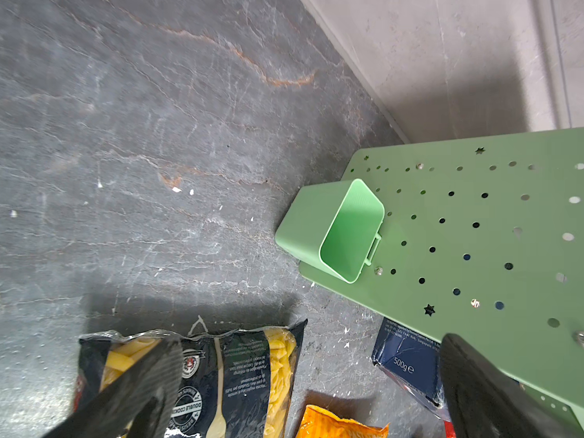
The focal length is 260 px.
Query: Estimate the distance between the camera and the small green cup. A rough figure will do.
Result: 31 centimetres.
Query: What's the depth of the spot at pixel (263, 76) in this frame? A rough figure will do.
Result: 30 centimetres.
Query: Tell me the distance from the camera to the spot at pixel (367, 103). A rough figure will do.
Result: 41 centimetres.
